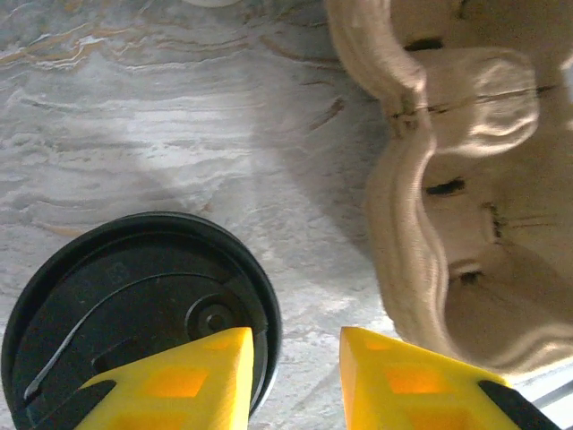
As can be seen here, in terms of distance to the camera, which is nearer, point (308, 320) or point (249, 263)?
point (249, 263)

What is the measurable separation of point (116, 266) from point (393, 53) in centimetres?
11.2

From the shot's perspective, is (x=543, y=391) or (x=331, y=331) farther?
(x=543, y=391)

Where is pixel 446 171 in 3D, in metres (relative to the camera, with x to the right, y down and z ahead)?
(0.069, -0.020, 0.156)

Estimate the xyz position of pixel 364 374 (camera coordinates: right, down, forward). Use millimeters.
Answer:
(14, 30, 65)

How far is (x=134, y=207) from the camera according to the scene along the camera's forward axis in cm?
16.5

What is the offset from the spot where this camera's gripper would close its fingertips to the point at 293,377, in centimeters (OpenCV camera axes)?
(0.0, 5.1, 9.2)

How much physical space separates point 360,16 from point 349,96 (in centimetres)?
6.3

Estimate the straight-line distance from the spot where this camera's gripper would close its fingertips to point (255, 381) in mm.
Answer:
35

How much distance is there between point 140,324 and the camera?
10.3 cm

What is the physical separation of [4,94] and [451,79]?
0.608 ft

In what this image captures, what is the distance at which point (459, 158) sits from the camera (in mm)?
148

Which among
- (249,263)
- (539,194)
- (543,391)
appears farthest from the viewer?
(543,391)

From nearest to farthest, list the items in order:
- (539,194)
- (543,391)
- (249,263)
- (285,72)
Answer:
(249,263)
(539,194)
(285,72)
(543,391)

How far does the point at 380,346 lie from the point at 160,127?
0.14m

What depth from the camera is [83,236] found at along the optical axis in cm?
10.6

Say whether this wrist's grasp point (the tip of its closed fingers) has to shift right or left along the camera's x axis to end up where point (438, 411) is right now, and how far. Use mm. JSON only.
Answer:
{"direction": "right", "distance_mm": 23}

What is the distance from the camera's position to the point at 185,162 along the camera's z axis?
0.17 meters

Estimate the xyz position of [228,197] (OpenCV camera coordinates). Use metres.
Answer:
(-0.031, -0.009, 0.173)

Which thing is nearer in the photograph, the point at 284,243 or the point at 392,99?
the point at 392,99

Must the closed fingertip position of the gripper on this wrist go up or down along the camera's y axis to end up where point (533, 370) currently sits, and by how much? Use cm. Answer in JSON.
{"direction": "down", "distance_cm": 2.4}

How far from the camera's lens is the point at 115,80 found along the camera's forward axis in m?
0.16

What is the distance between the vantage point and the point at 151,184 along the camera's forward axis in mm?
166

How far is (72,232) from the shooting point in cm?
16.0

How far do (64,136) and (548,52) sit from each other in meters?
0.20

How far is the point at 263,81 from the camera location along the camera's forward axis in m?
0.17

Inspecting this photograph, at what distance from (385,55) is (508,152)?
7.2cm
